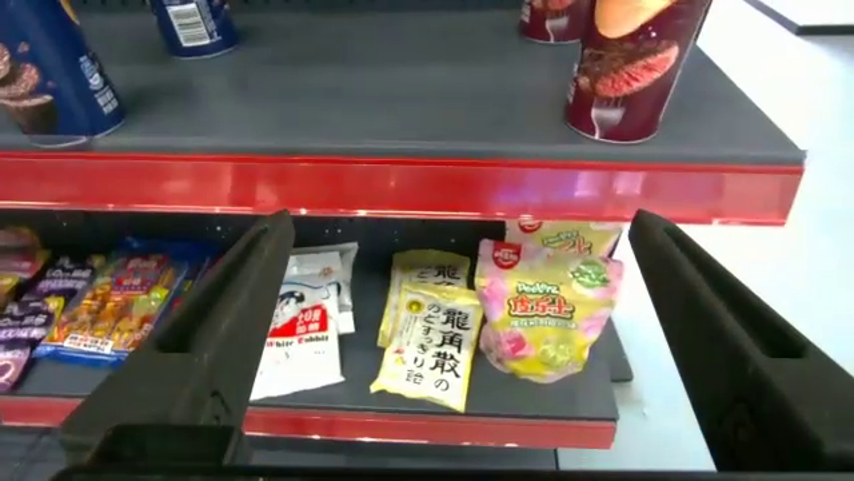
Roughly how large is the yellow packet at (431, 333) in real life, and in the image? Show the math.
True size ≈ 17.5 cm
Endpoints: (417, 398), (442, 286)
Size in the image = √((442 − 417)² + (398 − 286)²) = 115 px
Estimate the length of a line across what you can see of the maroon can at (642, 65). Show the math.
True size ≈ 5.7 cm
Endpoints: (582, 43), (676, 78)
Size in the image = √((676 − 582)² + (78 − 43)²) = 100 px
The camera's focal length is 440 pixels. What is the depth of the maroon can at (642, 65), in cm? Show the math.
Depth = focal length × true size ÷ size in the image = 440 × 5.7 ÷ 100 = 25.1 cm
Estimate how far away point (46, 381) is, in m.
0.63
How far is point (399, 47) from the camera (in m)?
0.42
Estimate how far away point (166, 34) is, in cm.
39.6
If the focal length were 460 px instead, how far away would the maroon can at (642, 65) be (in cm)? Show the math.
Depth = focal length × true size ÷ size in the image = 460 × 5.7 ÷ 100 = 26.2 cm
